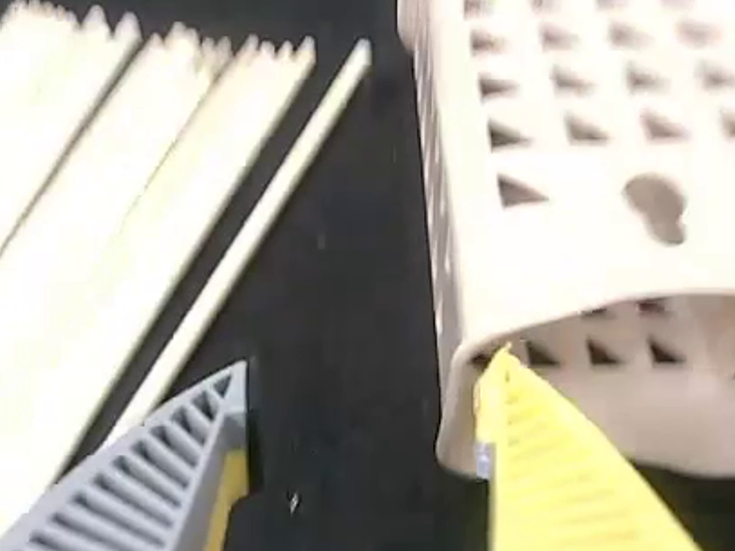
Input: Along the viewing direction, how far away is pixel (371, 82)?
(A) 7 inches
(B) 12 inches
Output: B
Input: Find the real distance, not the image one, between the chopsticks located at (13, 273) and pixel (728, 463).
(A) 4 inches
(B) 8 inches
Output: B
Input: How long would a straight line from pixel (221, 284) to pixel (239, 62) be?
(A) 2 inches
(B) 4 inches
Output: B
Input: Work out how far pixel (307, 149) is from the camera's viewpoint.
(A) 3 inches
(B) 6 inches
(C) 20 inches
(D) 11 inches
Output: D
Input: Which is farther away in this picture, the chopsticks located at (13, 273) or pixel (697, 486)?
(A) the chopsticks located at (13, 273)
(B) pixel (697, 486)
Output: A
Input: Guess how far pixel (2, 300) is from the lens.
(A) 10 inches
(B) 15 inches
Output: A
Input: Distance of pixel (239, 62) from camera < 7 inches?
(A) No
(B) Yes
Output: A
